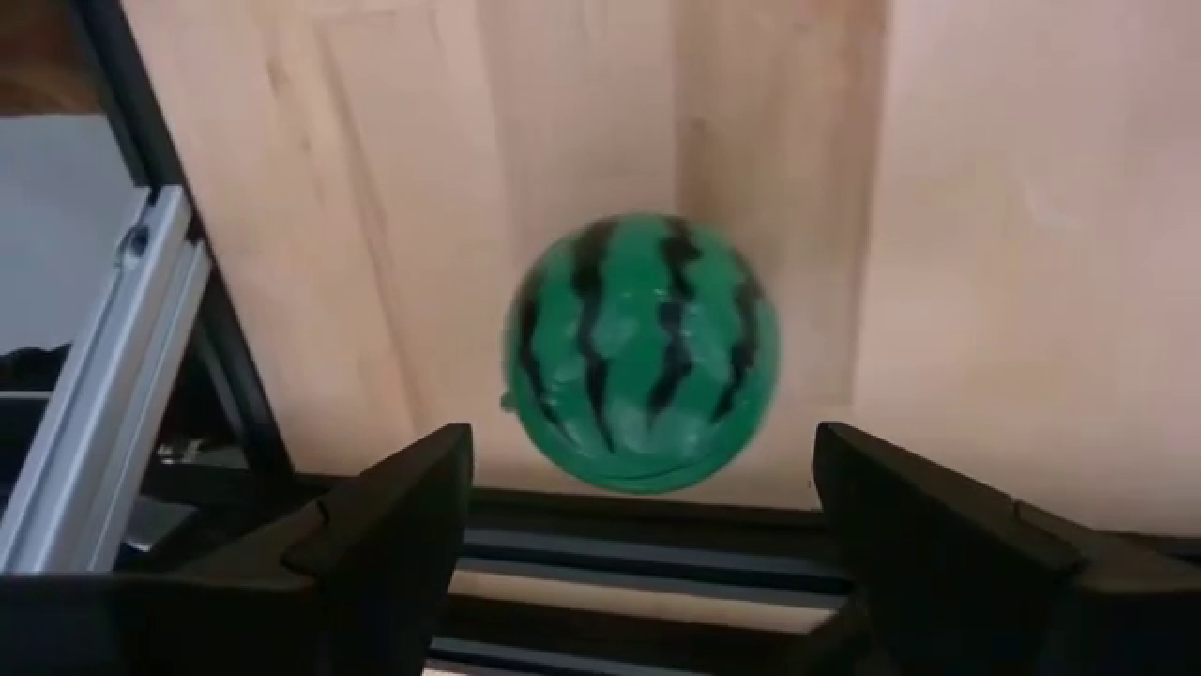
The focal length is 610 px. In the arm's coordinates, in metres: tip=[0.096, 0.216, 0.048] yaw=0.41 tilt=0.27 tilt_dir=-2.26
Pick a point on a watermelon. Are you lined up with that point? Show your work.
Watermelon: pixel (640, 353)
Spot straight below the gripper: (653, 446)
Error right in the image ≈ -0.004 m
Error up in the image ≈ 0.017 m
Image right, in the arm's axes = (cos(yaw), sin(yaw)) = (cos(0.41), sin(0.41)) = (0.917, 0.399)
Image up, in the arm's axes = (-sin(yaw), cos(yaw)) = (-0.399, 0.917)
Move = error right × image right + error up × image up = -0.004 × (0.917, 0.399) + 0.017 × (-0.399, 0.917) = (-0.010, 0.014) m
Target = tip + move = (0.096, 0.216) + (-0.010, 0.014) = (0.086, 0.230) m
Distance to move = √((-0.010)² + 0.014²) = 0.017 m
Lined up (within 0.02 m)? 0.017 < 0.02, so yes
